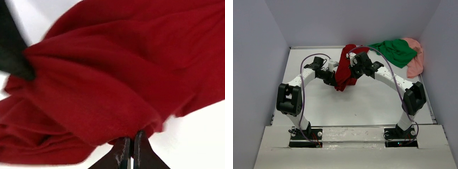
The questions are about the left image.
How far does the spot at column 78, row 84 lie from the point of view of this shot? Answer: approximately 18.6 centimetres
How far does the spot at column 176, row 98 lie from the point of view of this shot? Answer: approximately 23.4 centimetres
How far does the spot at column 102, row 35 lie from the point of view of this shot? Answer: approximately 25.2 centimetres
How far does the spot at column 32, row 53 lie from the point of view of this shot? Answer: approximately 20.4 centimetres
